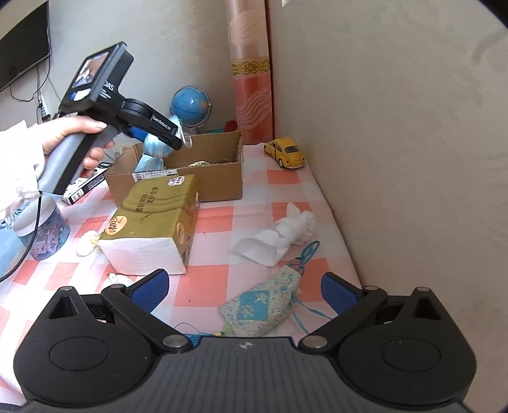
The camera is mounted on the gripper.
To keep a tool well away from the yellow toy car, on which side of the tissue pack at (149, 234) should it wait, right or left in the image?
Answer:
left
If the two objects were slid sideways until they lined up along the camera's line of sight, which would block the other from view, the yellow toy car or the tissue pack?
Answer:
the tissue pack
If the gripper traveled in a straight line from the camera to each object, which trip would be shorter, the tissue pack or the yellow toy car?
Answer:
the tissue pack
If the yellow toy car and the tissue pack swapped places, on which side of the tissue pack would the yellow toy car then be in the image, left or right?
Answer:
left
